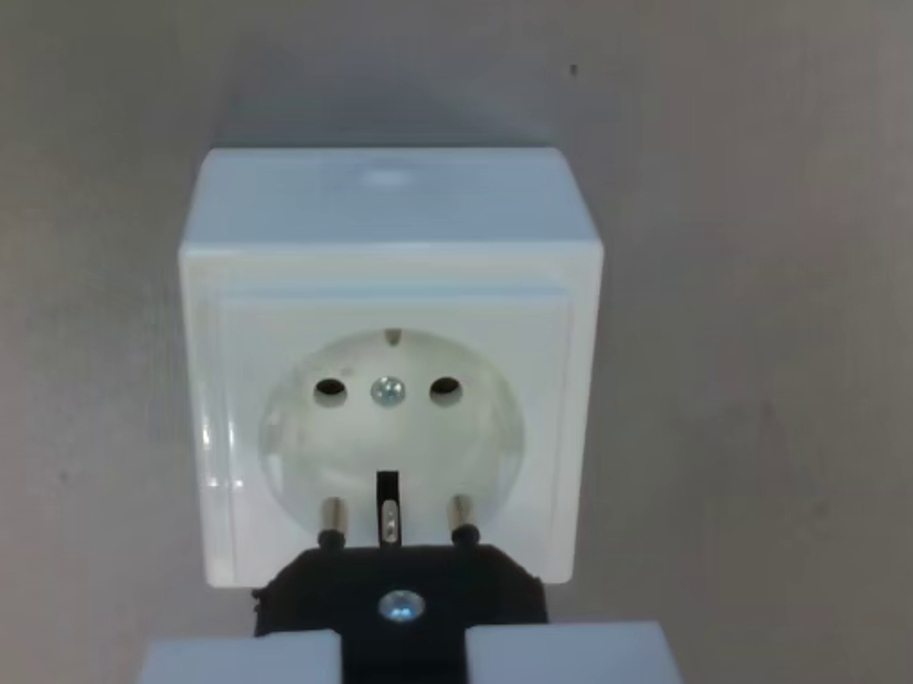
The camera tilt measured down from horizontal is 64°.
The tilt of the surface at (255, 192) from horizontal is 88°.
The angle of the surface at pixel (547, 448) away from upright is 86°.
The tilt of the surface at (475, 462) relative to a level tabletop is 62°.
